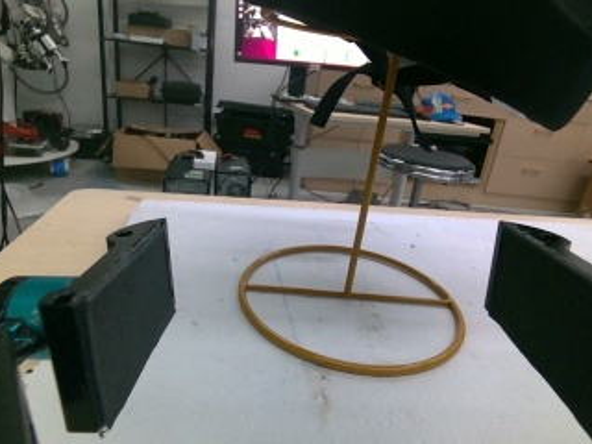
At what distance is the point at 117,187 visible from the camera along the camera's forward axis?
2.417 metres

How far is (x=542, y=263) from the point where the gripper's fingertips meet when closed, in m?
0.053

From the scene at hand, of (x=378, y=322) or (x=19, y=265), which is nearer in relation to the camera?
(x=378, y=322)

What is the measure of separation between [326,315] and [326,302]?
0.052ft

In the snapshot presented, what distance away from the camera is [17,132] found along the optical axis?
2.331m

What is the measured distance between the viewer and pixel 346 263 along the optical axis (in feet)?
1.155

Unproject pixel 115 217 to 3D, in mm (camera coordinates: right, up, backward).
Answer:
(-199, 5, -440)

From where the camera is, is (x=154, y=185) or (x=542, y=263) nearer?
(x=542, y=263)

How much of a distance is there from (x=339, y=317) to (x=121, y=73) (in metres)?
3.368

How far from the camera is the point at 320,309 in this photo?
28.1cm

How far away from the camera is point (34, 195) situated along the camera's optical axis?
2.150 metres

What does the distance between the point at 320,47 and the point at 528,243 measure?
179.8cm

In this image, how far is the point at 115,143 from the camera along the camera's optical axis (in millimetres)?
2457

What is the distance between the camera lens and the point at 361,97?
2636 millimetres

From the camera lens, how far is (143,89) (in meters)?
2.837

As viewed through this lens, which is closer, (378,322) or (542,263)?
(542,263)

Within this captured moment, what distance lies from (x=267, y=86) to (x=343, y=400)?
10.286ft

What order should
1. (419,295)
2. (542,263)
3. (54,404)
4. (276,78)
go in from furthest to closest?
(276,78), (419,295), (54,404), (542,263)

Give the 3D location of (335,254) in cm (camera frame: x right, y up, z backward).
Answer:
(3.6, -3.0, -36.7)

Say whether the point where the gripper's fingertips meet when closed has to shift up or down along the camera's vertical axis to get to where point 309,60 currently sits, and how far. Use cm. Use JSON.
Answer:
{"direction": "up", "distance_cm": 70.5}

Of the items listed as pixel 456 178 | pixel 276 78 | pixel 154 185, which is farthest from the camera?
pixel 276 78

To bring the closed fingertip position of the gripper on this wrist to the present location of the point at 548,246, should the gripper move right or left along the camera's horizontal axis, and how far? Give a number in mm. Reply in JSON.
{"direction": "right", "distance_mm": 47}

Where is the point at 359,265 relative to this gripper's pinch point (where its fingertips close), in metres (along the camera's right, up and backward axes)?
(0.047, -0.030, -0.237)

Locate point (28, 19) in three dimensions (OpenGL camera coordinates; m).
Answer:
(-1.604, 1.216, -2.368)

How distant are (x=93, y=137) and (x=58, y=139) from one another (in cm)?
27.6

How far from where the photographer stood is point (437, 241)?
0.425 metres

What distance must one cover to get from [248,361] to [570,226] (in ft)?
1.633
